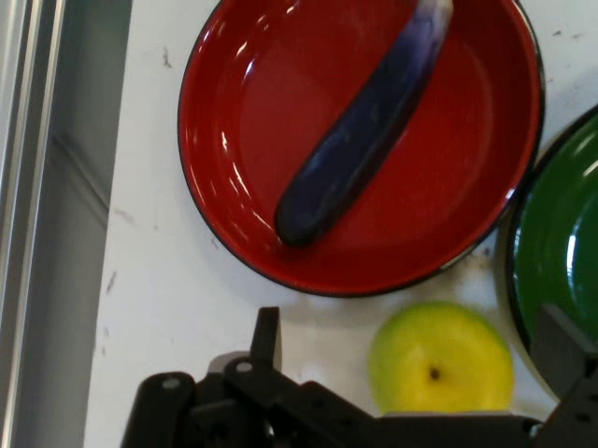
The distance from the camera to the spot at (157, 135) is 0.458 metres.
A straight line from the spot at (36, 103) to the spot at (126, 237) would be 0.207 metres long.
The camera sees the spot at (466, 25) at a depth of 0.378 metres.
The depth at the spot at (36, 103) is 0.565 metres.
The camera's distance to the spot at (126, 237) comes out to 0.460 metres.
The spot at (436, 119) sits 0.386 metres from the camera.
